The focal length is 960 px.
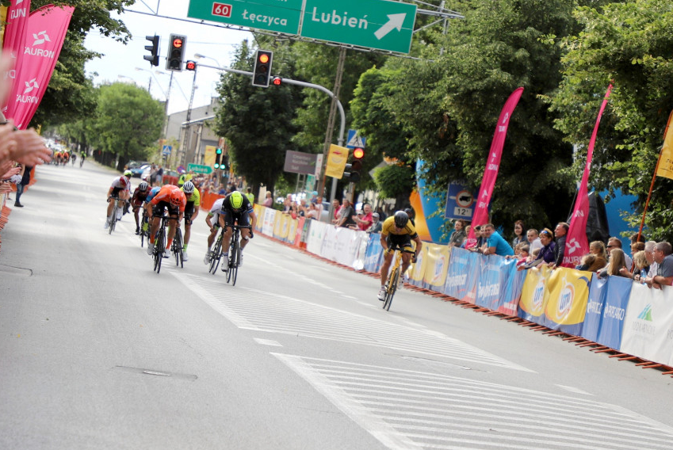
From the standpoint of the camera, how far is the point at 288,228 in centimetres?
4048

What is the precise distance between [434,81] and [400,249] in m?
15.1

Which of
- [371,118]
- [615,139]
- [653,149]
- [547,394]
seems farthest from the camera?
[371,118]

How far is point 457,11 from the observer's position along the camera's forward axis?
99.0 feet

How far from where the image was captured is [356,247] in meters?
29.7

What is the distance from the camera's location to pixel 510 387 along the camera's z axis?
379 inches

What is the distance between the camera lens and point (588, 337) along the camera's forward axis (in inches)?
631

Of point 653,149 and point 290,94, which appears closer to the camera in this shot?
point 653,149

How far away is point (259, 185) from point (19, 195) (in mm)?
34310

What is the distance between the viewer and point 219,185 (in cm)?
6336

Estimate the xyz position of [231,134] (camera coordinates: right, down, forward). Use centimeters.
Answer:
(-674, -585, 6205)

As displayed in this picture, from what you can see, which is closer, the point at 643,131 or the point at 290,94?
the point at 643,131

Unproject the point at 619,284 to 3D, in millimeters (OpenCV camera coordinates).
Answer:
(4536, 946, 15308)

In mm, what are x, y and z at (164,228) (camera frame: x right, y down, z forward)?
(-2950, 62, 16519)

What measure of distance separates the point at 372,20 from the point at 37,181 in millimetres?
34253

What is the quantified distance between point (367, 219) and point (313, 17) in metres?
7.49

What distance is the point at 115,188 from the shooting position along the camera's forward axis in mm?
24578

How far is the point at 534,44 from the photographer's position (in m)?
26.6

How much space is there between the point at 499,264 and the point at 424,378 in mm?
11025

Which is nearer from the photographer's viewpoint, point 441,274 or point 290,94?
point 441,274

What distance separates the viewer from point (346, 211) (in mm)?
34508

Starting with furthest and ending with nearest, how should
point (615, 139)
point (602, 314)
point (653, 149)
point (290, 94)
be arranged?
point (290, 94)
point (615, 139)
point (653, 149)
point (602, 314)

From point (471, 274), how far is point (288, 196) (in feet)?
82.7
